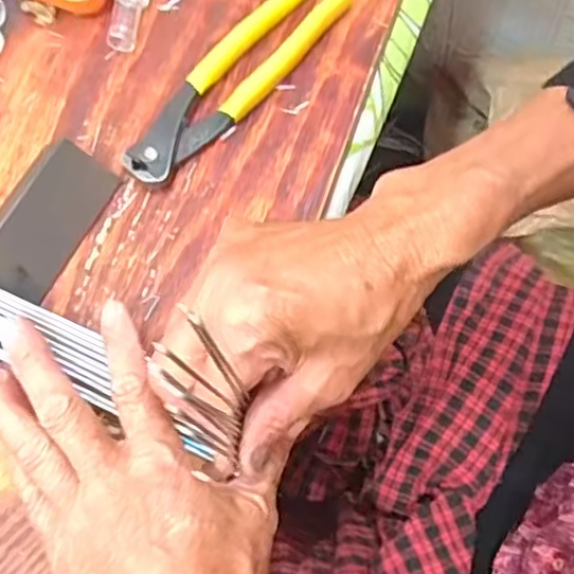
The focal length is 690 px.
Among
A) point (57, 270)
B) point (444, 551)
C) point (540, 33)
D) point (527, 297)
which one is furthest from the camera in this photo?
point (540, 33)

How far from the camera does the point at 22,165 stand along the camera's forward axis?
40.8 centimetres

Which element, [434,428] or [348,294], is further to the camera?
[434,428]

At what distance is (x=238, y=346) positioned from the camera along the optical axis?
27.3 centimetres

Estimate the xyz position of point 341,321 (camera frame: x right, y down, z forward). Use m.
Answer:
(0.022, 0.014, 0.280)

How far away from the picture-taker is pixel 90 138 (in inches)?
16.07

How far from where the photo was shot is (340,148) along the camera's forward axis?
39.4 centimetres

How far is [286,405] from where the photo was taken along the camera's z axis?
0.300 metres

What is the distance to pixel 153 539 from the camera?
0.963 ft

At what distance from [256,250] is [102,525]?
138mm

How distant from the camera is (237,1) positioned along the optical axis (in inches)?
16.99

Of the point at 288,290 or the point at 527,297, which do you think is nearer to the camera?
the point at 288,290

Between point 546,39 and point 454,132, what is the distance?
191 mm

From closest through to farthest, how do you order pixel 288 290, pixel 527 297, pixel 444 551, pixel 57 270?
pixel 288 290 → pixel 57 270 → pixel 444 551 → pixel 527 297

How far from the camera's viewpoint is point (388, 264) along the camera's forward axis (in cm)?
28.7

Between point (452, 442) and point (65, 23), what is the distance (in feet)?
1.228

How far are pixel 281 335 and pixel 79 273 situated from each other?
0.156 metres

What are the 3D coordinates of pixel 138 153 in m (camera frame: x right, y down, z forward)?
(-0.082, -0.074, 0.388)

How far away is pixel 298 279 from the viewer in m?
0.279

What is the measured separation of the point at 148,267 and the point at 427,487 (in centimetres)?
25.4

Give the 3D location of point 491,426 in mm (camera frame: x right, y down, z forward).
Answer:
(143, 97, 476)

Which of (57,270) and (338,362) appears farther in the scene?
(57,270)

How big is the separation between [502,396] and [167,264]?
258mm
